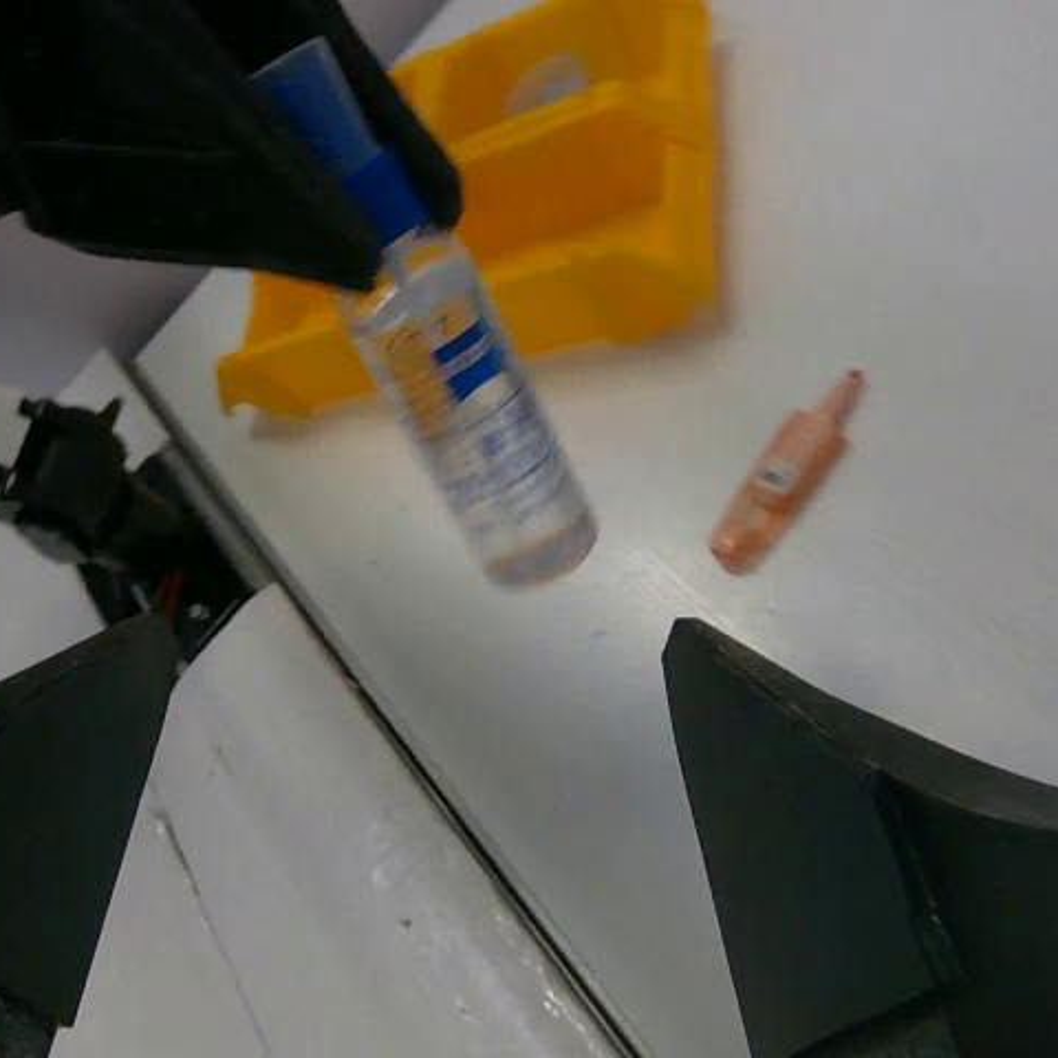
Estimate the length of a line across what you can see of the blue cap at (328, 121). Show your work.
Physical size: about 4.1 cm
Endpoints: (285, 53), (400, 236)
Apparent size = sqrt((400 - 285)^2 + (236 - 53)^2) = 216 px
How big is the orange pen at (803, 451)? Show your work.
Physical size: about 11.3 cm
Endpoints: (721, 561), (861, 374)
Apparent size = sqrt((861 - 721)^2 + (561 - 374)^2) = 234 px
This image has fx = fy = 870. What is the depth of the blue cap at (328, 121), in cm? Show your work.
Distance from the camera = focal length * physical size / apparent size = 870 * 4.1 / 216 = 16.5 cm
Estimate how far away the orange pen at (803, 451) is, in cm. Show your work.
Distance from the camera = focal length * physical size / apparent size = 870 * 11.3 / 234 = 42.0 cm
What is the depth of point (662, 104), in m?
0.489
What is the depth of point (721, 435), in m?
0.442
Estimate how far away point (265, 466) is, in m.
0.632
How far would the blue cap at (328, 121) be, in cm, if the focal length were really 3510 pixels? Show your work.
Distance from the camera = focal length * physical size / apparent size = 3510 * 4.1 / 216 = 66.6 cm
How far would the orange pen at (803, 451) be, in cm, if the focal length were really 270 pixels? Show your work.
Distance from the camera = focal length * physical size / apparent size = 270 * 11.3 / 234 = 13.0 cm
